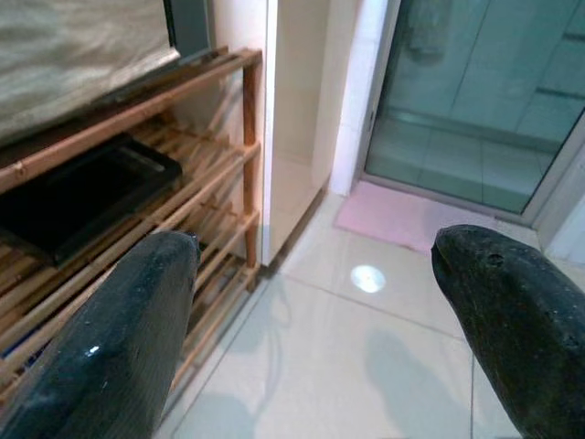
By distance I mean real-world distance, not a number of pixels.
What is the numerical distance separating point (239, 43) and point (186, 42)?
0.181m

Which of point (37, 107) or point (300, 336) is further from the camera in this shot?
point (300, 336)

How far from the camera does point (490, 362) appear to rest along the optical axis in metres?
0.078

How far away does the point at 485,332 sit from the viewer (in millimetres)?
78

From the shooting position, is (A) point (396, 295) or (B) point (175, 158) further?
(A) point (396, 295)

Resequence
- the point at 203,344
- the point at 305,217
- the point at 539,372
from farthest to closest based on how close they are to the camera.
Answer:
1. the point at 305,217
2. the point at 203,344
3. the point at 539,372

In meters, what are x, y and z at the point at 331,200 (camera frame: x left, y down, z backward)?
(-0.137, -0.055, -1.356)

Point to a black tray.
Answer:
[81,192]

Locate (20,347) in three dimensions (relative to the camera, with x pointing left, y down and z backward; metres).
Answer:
(0.292, 0.140, -0.396)

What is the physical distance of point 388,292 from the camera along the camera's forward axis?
1.021 m

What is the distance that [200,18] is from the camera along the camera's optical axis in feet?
1.710

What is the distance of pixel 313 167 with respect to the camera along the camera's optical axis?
1.064m

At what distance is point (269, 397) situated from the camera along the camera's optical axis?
0.791 m

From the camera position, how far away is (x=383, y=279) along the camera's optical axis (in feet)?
3.468

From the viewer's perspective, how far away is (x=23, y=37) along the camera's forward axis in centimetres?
31.4

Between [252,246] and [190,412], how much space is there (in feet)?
1.242

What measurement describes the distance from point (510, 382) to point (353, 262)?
1.050 meters

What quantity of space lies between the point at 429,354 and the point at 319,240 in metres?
0.460
